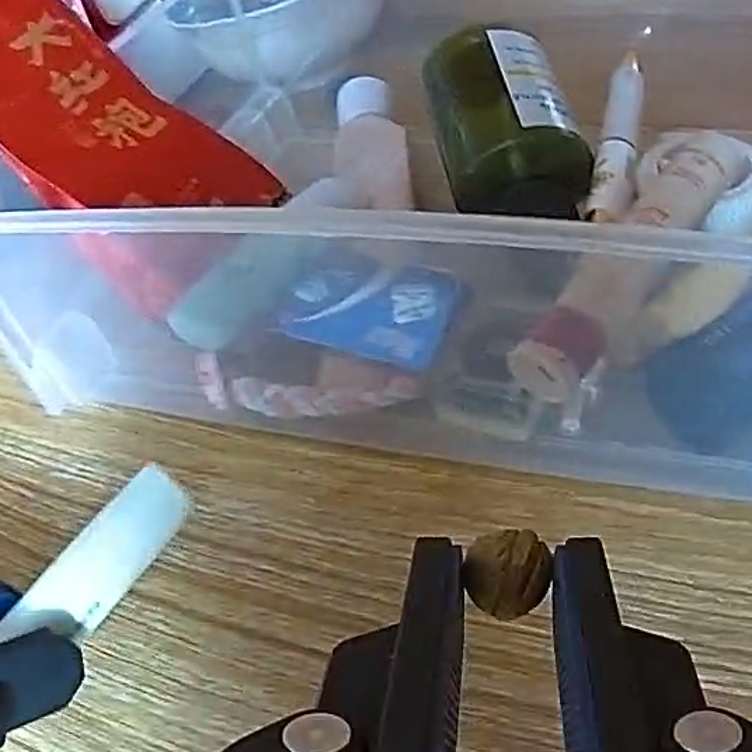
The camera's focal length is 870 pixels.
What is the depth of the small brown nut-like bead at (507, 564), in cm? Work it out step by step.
Actual size ≈ 1.4 cm
Opposite edges: (507, 529), (507, 619)
Apparent size = 619 − 529 = 90 px
Depth = focal length × actual size / apparent size = 870 × 1.4 / 90 = 13.5 cm
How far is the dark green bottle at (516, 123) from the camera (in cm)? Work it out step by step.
Actual size ≈ 3.8 cm
Opposite edges: (438, 147), (568, 108)
Apparent size = √((568 − 438)² + (147 − 108)²) = 136 px
Depth = focal length × actual size / apparent size = 870 × 3.8 / 136 = 24.3 cm
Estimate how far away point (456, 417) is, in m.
0.190
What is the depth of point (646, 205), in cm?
22.1
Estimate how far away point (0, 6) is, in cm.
21.4
